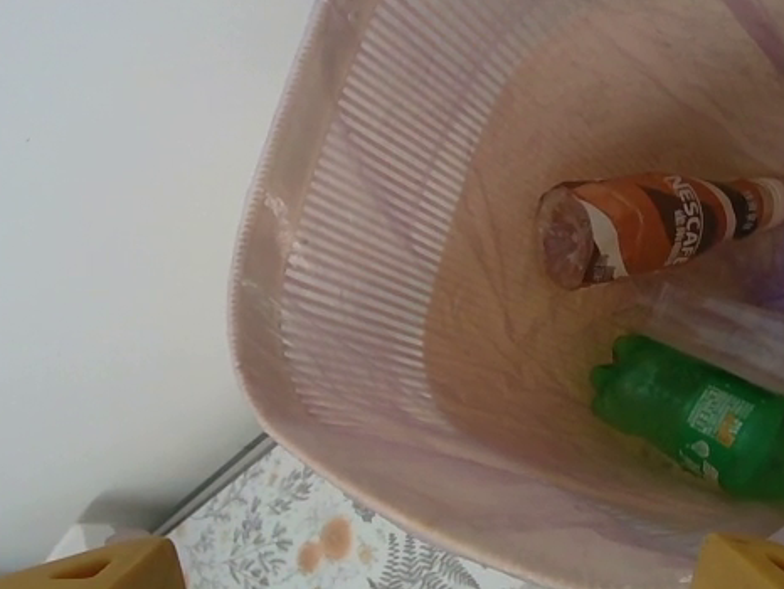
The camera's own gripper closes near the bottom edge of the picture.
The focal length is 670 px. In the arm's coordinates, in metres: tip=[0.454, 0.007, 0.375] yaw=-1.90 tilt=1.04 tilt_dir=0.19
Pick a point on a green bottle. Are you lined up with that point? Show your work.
Green bottle: at (747, 440)
Where the gripper would land, going straight down: (620, 577)
Offset right in the image ≈ -0.036 m, ignoring height (the point only appears right of the landing spot because of the viewpoint)
Offset up in the image ≈ 0.075 m
Image right, in the arm's axes = (cos(yaw), sin(yaw)) = (cos(-1.90), sin(-1.90)) = (-0.323, -0.946)
Image up, in the arm's axes = (-sin(yaw), cos(yaw)) = (0.946, -0.323)
Move = offset right * image right + offset up * image up = -0.036 * (-0.323, -0.946) + 0.075 * (0.946, -0.323) = (0.083, 0.010) m
New position = tip + move = (0.454, 0.007) + (0.083, 0.010) = (0.537, 0.017) m
Length of the move = sqrt(0.083^2 + 0.010^2) = 0.084 m
Lined up (within 0.02 m)? 0.084 >= 0.02, so no
